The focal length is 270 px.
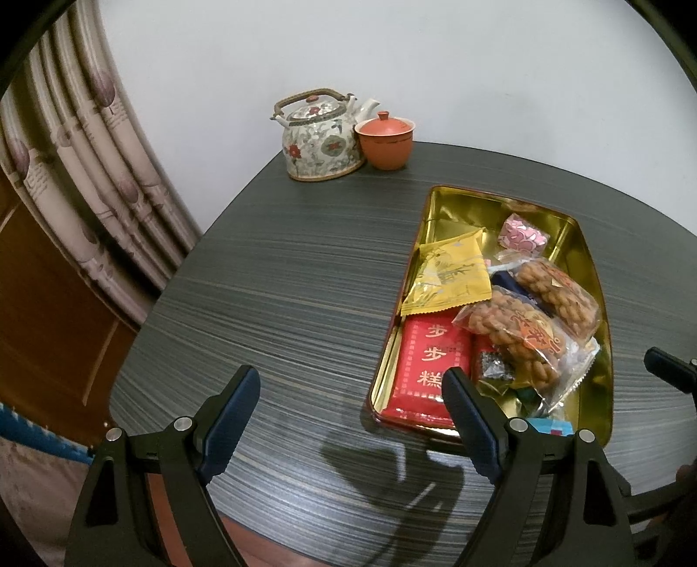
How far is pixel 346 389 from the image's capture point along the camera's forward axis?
0.200 metres

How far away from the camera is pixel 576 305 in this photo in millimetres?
141

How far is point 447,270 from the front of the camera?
0.660 feet

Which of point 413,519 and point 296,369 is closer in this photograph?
point 413,519

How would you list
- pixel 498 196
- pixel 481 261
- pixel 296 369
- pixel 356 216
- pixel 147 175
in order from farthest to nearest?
pixel 147 175 > pixel 356 216 > pixel 498 196 > pixel 296 369 > pixel 481 261

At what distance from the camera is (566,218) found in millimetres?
209

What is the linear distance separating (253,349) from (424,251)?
178 millimetres

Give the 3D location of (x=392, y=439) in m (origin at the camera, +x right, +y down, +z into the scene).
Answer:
(0.031, 0.104, 0.172)

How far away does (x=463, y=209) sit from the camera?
0.266 metres

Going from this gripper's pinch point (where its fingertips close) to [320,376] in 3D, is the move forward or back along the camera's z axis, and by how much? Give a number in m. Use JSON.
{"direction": "forward", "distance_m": 0.078}

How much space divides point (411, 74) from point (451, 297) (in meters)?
0.403

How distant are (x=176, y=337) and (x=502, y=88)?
1.963 ft

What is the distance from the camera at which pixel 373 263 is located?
27.2 centimetres

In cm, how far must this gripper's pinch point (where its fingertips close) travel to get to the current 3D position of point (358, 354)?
8.7

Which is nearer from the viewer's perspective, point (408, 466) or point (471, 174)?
point (408, 466)

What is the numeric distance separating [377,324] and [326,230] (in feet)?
0.462

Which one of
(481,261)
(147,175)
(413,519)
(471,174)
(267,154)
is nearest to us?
(413,519)

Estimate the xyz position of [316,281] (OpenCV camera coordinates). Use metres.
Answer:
(-0.034, -0.014, 0.268)

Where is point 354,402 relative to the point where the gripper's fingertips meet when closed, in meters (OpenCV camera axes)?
(0.004, 0.047, 0.063)

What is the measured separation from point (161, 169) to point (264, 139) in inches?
17.58

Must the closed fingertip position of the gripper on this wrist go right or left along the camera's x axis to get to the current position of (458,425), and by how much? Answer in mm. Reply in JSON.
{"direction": "right", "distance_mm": 43}

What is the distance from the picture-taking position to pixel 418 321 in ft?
0.681

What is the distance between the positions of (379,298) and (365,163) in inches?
10.53

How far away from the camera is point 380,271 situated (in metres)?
0.264

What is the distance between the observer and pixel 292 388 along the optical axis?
206 millimetres

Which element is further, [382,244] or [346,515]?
[382,244]

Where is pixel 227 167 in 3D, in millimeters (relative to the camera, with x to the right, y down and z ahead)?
(-326, -341, 607)
